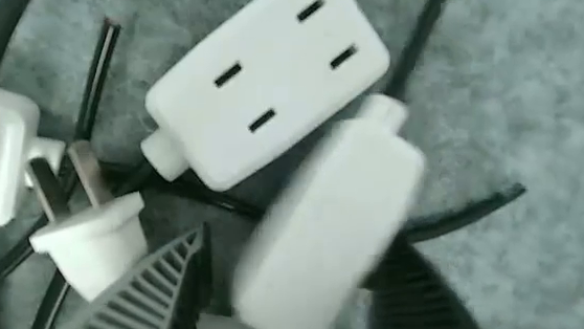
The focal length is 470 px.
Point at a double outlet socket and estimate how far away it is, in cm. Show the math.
Location: (267, 75)
Endpoints: (153, 165), (358, 6)
Span in the image = √((358 - 153)² + (165 - 6)²) = 259 px
Physical span ≈ 5.7 cm
Distance from the camera = focal length × physical span / span in the image = 470 × 5.7 / 259 = 10.3 cm
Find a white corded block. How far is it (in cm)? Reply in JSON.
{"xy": [332, 222], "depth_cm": 10.1}
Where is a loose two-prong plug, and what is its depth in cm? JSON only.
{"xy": [90, 236], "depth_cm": 10.1}
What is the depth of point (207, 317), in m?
0.13
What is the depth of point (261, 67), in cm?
9.9
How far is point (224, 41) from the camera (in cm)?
9.8
